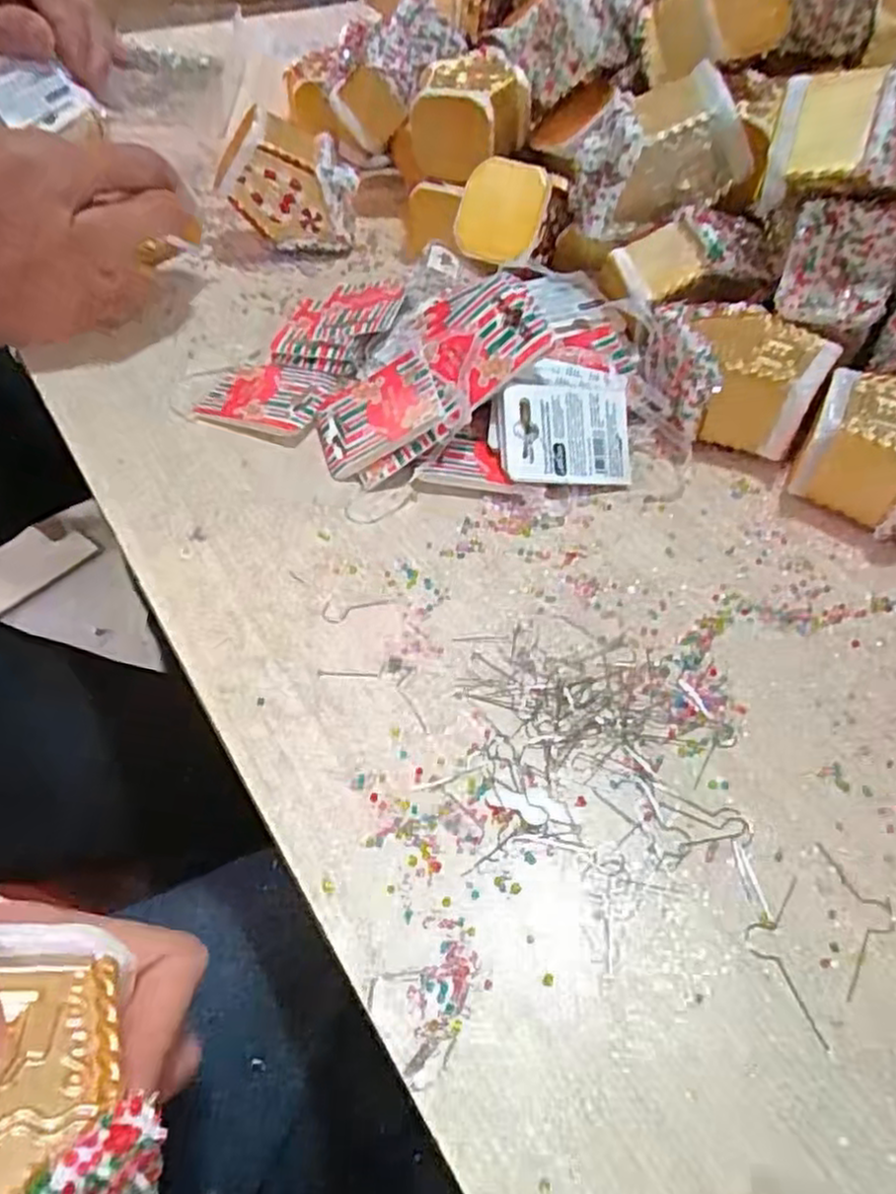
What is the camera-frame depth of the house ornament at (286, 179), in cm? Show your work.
Edge pixels: (217, 164), (354, 223)
Physical size parallel to the image plane ≈ 9.0 cm
Apparent size = √((354 - 217)² + (223 - 164)²) = 149 px
Focal length ≈ 730 px
Distance = focal length × physical size / apparent size = 730 × 9.0 / 149 = 44.1 cm
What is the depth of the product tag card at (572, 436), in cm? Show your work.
Edge pixels: (498, 435), (628, 435)
Physical size parallel to the image plane ≈ 5.8 cm
Apparent size = 628 - 498 = 130 px
Distance = focal length × physical size / apparent size = 730 × 5.8 / 130 = 32.6 cm
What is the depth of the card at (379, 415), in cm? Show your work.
Edge pixels: (322, 451), (434, 379)
Physical size parallel to the image plane ≈ 6.0 cm
Apparent size = √((434 - 322)² + (451 - 379)²) = 133 px
Distance = focal length × physical size / apparent size = 730 × 6.0 / 133 = 32.9 cm
